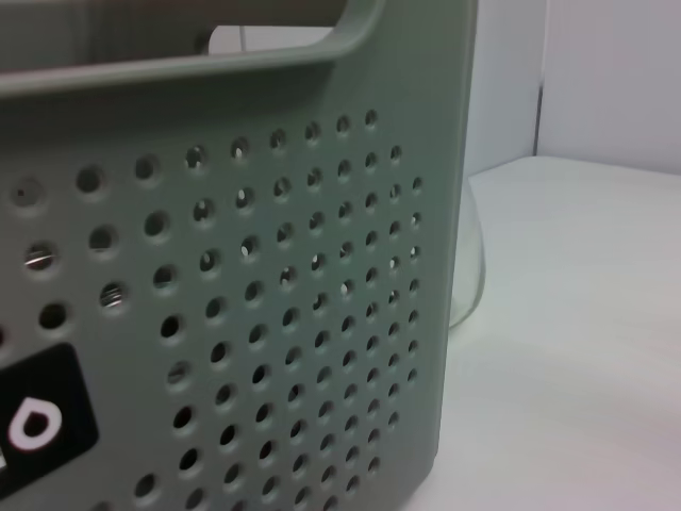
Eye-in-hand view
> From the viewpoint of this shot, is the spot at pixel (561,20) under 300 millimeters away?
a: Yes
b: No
b: No
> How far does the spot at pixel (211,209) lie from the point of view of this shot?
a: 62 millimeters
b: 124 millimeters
b: 124 millimeters
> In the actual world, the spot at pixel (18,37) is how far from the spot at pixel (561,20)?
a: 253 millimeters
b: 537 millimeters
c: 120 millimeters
b: 537 millimeters
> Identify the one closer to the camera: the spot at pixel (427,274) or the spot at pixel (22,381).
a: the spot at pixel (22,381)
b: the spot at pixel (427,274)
a: the spot at pixel (22,381)
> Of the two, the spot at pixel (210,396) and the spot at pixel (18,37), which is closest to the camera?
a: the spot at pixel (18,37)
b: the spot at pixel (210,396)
b: the spot at pixel (210,396)
